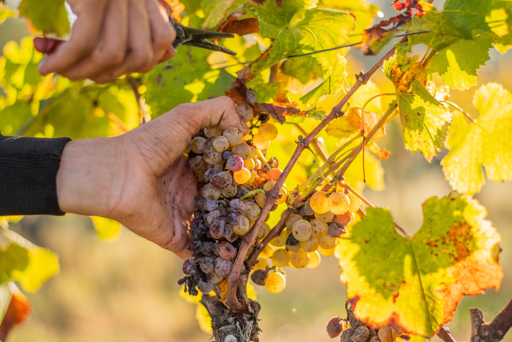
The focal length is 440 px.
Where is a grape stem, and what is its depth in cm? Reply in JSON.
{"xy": [280, 182], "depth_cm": 34.7}
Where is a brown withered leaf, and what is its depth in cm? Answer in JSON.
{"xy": [381, 34], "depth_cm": 32.3}
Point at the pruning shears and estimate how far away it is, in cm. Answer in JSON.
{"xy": [179, 40], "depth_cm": 37.7}
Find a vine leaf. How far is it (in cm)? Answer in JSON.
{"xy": [419, 264], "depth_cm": 34.2}
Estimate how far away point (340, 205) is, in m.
0.342
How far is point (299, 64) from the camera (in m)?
0.407
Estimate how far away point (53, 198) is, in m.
0.383
